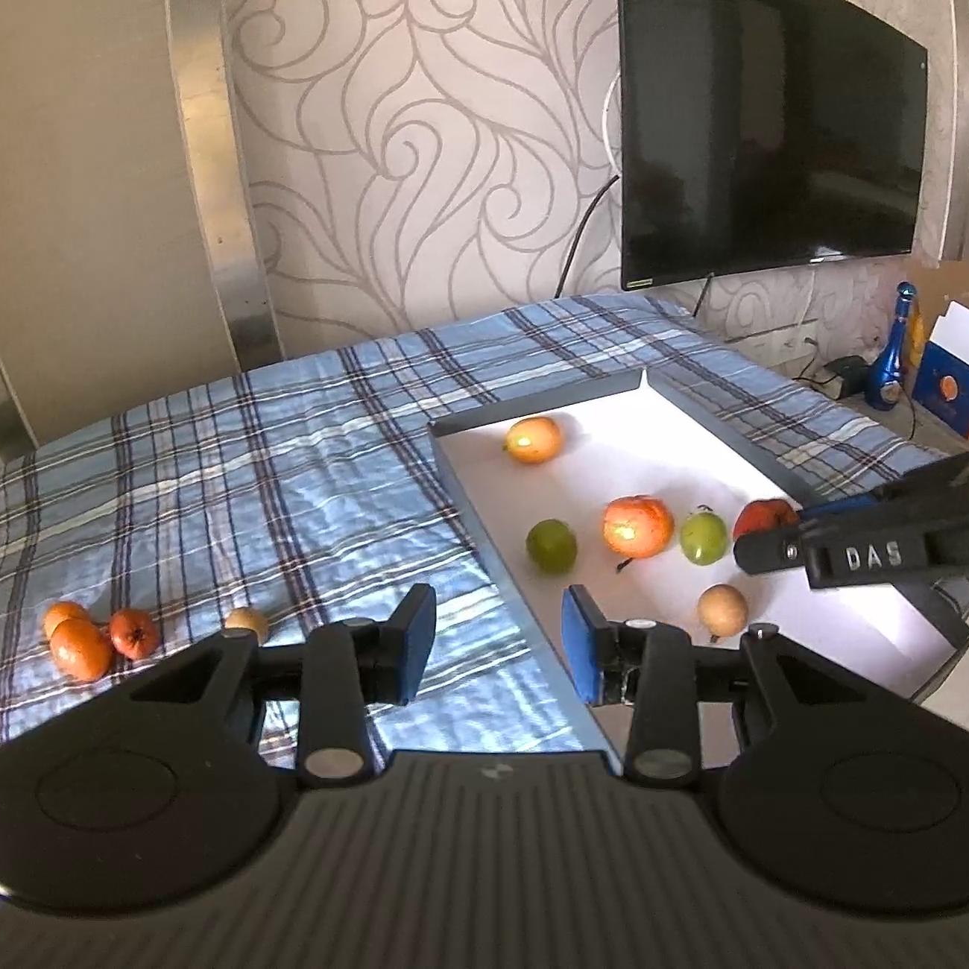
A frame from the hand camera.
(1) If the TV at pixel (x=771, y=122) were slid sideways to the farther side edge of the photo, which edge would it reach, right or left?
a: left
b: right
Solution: a
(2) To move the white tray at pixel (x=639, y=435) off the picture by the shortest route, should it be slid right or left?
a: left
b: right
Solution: b
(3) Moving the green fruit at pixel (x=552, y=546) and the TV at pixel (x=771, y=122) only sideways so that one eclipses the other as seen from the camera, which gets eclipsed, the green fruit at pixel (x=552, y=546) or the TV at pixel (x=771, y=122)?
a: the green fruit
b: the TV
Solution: b
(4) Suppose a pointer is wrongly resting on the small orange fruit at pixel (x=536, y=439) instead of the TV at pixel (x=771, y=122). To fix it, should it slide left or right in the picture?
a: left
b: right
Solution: b
